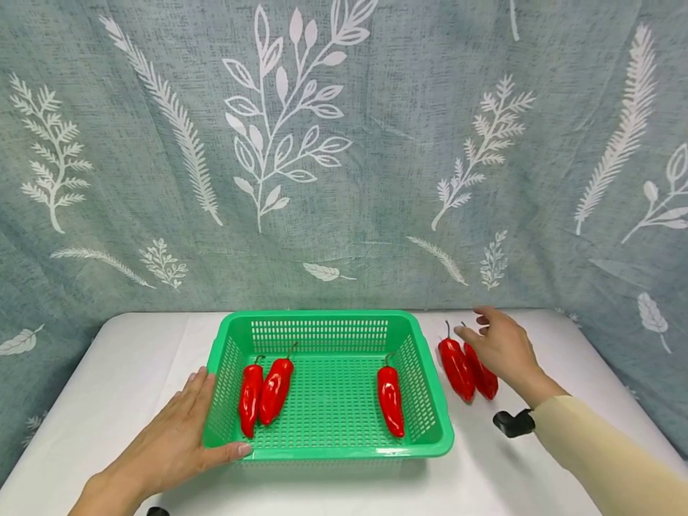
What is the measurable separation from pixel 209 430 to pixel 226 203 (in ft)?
1.190

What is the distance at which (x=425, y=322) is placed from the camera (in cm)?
76.8

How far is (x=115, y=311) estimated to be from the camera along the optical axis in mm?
730

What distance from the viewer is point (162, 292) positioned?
27.98 inches

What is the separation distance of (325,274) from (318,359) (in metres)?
0.180

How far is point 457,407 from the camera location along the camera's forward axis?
622 millimetres

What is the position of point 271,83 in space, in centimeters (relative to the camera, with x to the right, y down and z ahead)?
(-9.1, -24.3, 43.8)

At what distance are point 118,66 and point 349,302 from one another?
1.870 feet

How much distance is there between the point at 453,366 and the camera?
0.656 meters

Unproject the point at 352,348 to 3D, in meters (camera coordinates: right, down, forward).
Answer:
(0.015, 0.194, 0.686)

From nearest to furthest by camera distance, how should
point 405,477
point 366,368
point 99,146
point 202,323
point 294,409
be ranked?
point 99,146 < point 405,477 < point 294,409 < point 366,368 < point 202,323

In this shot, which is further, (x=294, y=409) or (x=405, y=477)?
(x=294, y=409)

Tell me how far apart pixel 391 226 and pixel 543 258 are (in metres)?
0.296

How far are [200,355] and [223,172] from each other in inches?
15.71

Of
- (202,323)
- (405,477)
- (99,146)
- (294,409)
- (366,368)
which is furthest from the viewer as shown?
(202,323)

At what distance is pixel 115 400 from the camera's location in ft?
1.921

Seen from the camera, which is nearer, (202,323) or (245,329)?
(245,329)

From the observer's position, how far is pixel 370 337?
68.3 cm

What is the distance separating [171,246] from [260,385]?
313 mm

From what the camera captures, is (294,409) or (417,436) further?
(294,409)

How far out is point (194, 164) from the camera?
0.491 m

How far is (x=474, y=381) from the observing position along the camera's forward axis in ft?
2.082

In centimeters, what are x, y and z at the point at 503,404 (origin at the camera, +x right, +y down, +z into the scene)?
(27.0, 27.6, 61.9)
